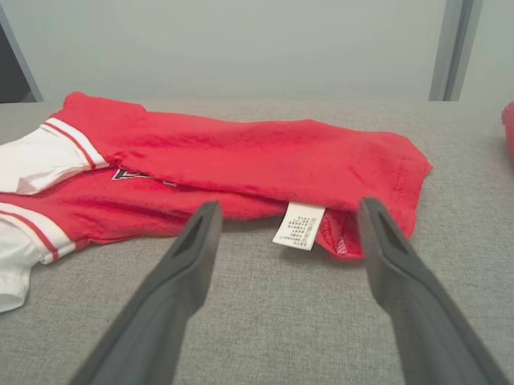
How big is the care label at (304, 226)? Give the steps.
Real span ~ 2.4 cm
Edge pixels: (282, 219), (317, 231)
Apparent span = sqrt((317 - 282)**2 + (231 - 219)**2) = 37 px
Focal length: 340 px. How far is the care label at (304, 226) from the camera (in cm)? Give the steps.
Depth = focal length * real span / apparent span = 340 * 2.4 / 37 = 22.1 cm
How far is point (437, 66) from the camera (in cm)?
68.4
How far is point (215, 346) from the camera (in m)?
0.178
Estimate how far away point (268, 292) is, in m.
0.198
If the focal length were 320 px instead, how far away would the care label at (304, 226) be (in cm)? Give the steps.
Depth = focal length * real span / apparent span = 320 * 2.4 / 37 = 20.8 cm
